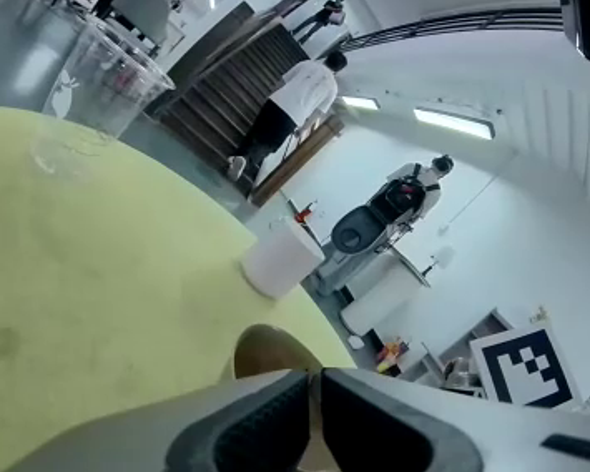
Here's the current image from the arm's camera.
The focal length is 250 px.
Query: Which of the surface at column 542, row 311 and the white mug @ column 278, row 265 is at the front, depth-wise?
Result: white mug @ column 278, row 265
Query: Range to the surface at column 406, row 328? Use feet. Roughly is fine. Digits only.
Result: 6
Query: Of the surface at column 419, row 158 and the surface at column 464, row 250, which has the smaller depth?
Result: surface at column 464, row 250
Query: Compute the depth difference, the surface at column 409, row 127 minus the surface at column 424, row 260. Use feet. Roughly is fine. Digits only.
Result: 4
Query: Depth to the surface at column 361, row 128, please. Use feet. Roughly is fine. Digits only.
Result: 14
